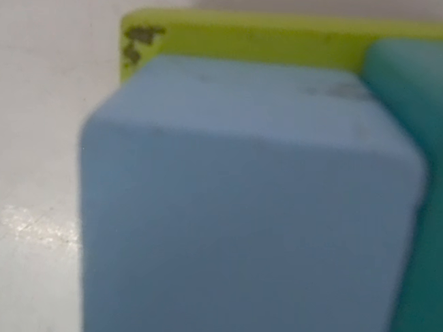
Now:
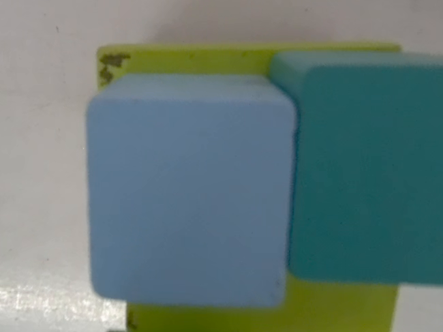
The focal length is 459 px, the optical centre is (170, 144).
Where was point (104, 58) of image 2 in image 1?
[130, 31]
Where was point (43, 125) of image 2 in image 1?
[66, 92]
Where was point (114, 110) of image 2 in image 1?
[126, 137]
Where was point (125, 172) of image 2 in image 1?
[136, 231]
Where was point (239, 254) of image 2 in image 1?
out of view
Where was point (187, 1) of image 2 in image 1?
out of view
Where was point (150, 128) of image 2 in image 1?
[178, 173]
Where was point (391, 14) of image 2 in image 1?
out of view
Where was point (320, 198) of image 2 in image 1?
out of view
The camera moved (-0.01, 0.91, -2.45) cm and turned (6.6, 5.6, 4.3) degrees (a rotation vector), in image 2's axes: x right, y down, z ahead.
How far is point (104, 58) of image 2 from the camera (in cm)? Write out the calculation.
Match in image 1: (130, 31)
Lens distortion: small, but non-square pixels can throw off triangulation
Estimated depth ≈ 9.1 cm
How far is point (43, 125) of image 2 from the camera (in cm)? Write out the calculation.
Match in image 1: (66, 92)
Lens distortion: small
With the camera's turn undone = (66, 92) rotated by (-6.6, -5.6, -4.3) degrees = (17, 154)
Disparity in y = 154 - 125 = 29 px
Pixels from centre = 154 - 144 = 10 px
Depth = (focal length * move down - pixels from centre * move ahead) / disparity = (459 * 0.91 - 10 * (-2.45)) / 29 = (417.69 - (-24.5)) / 29 = 442.19 / 29 = 15.2 cm
